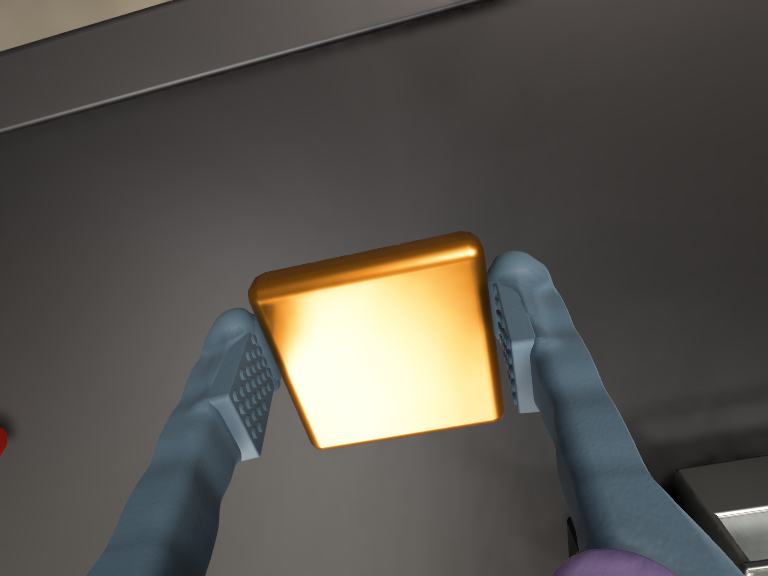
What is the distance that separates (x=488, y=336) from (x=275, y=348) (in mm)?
65

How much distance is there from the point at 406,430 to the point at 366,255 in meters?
0.064

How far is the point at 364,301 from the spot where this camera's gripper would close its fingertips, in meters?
0.015

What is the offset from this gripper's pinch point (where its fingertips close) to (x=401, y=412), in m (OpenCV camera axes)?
(0.008, 0.030, 0.008)

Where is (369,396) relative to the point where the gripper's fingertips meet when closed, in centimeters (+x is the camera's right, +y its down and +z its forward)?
(-0.3, 2.4, 0.5)

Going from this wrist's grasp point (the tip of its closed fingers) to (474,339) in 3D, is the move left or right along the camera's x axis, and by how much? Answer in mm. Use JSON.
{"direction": "right", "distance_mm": 29}

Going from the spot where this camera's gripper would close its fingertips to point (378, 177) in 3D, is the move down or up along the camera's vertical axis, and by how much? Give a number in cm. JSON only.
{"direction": "up", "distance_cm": 7.6}

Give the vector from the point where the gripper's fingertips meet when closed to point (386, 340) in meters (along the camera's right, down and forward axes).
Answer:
(0.003, 0.005, -0.006)

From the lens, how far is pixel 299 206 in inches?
10.29

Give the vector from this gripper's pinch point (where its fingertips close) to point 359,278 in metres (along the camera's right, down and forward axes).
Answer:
(-0.005, -0.014, -0.015)

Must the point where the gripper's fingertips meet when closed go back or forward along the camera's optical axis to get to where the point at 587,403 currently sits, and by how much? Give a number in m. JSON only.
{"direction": "back", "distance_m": 0.058}

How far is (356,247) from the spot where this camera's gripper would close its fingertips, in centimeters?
14.5

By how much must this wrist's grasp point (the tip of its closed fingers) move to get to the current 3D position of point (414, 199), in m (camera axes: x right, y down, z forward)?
(0.020, -0.064, 0.124)

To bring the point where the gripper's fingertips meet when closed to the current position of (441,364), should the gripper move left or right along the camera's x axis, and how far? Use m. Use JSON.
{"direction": "right", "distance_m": 0.020}

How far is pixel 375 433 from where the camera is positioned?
148 mm

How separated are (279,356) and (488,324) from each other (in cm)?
6.4

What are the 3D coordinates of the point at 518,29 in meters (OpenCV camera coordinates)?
(0.068, -0.131, 0.219)

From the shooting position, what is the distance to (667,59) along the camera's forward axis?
22.5 cm

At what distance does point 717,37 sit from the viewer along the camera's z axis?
0.221 meters

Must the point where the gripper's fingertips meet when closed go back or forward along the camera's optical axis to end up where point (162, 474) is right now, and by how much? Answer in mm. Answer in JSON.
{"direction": "back", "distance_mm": 50}
